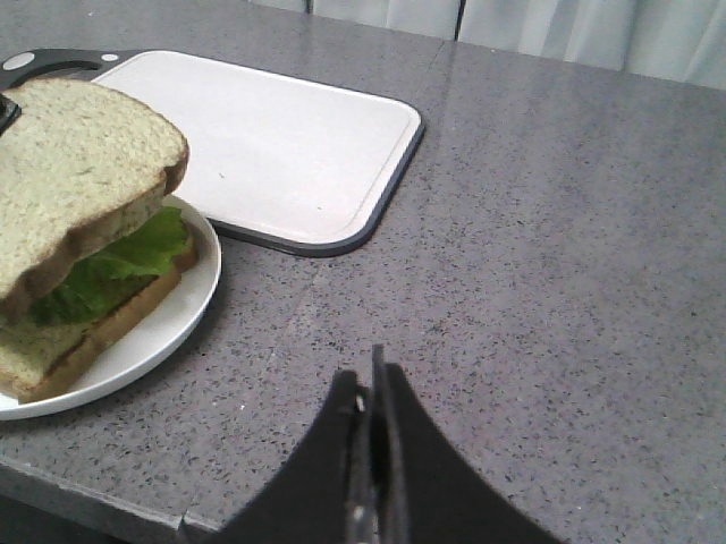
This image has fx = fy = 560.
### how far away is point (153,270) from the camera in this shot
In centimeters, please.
29.5 cm.

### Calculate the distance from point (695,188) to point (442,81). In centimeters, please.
27.1 cm.

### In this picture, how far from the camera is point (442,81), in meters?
0.610 m.

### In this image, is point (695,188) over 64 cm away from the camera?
No.

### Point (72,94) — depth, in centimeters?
31.4 cm.

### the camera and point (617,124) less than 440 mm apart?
No.

